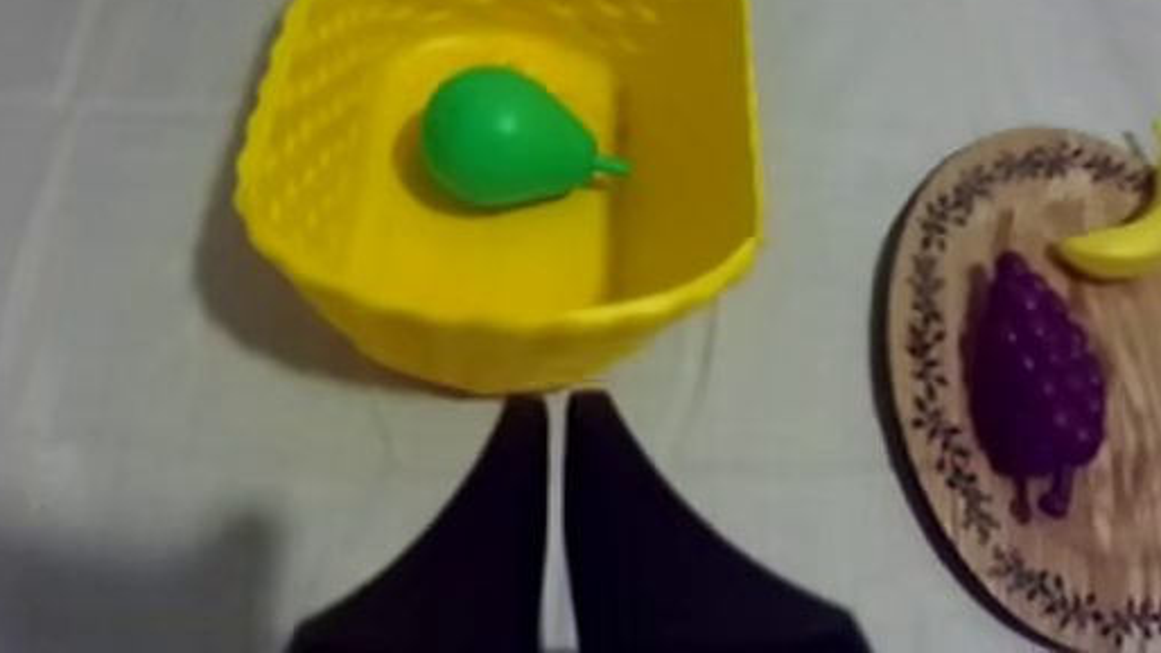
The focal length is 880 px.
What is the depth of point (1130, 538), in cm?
37.9
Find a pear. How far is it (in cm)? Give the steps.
Position in the image: (507, 138)
Edge pixels: (439, 86), (554, 198)
Apparent span = sqrt((554 - 439)^2 + (198 - 86)^2) = 161 px
True span ≈ 7.7 cm
Distance from the camera = focal length * true span / apparent span = 880 * 7.7 / 161 = 42.1 cm
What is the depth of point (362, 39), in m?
0.426
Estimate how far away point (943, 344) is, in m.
0.416
